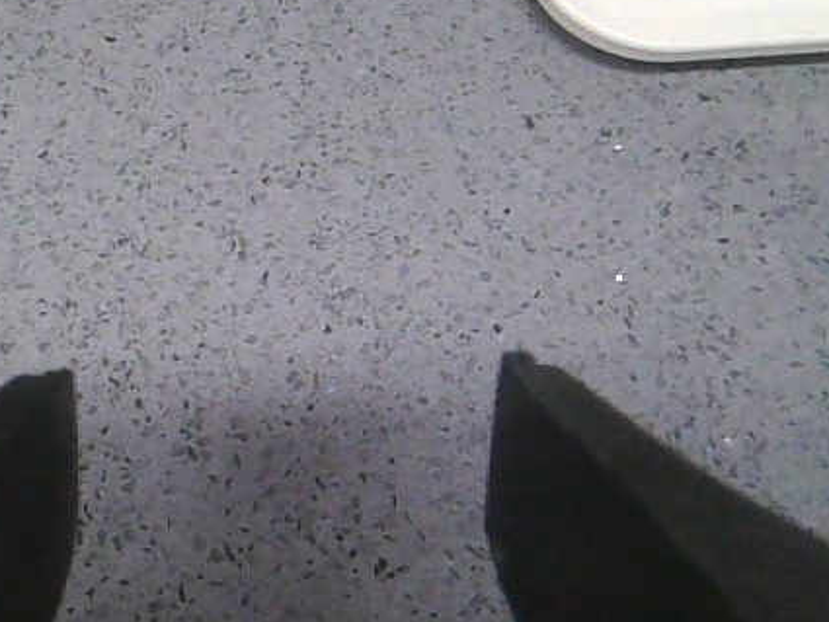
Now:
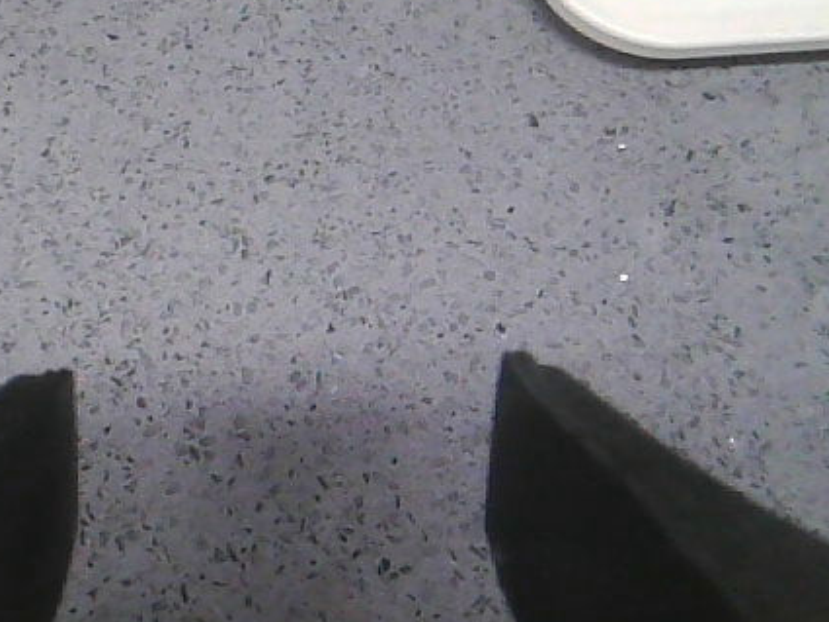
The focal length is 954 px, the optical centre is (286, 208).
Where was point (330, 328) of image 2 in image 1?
[327, 329]
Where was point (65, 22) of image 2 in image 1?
[63, 24]
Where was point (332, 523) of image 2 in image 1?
[329, 523]
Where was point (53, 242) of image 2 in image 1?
[51, 243]
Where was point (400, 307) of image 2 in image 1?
[397, 307]
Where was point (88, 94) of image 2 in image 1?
[86, 96]
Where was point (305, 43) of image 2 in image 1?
[302, 45]
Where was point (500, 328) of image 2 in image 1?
[496, 328]
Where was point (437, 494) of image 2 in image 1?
[434, 494]
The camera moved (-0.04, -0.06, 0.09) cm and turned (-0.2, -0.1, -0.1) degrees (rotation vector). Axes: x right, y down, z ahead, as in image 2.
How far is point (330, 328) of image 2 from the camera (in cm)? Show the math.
In image 1: (327, 329)
Lens distortion: small
With the camera's turn undone = (327, 329) rotated by (0.2, 0.1, 0.1) degrees = (328, 326)
Parallax in x = 328 − 330 = -2 px, too small to triangulate
Estimated depth ≈ 22.4 cm
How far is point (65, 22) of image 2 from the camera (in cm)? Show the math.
In image 1: (63, 24)
Lens distortion: small
With the camera's turn undone = (63, 24) rotated by (0.2, 0.1, 0.1) degrees = (65, 20)
Parallax in y = 20 − 22 = -2 px, too small to triangulate
Estimated depth ≈ 25.9 cm
